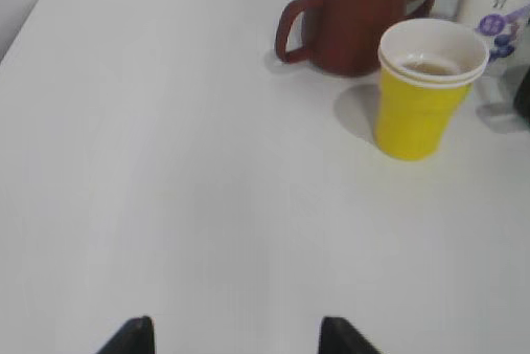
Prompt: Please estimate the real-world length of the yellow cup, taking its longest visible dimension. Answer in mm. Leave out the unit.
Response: 99

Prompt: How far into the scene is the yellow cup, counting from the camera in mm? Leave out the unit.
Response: 351

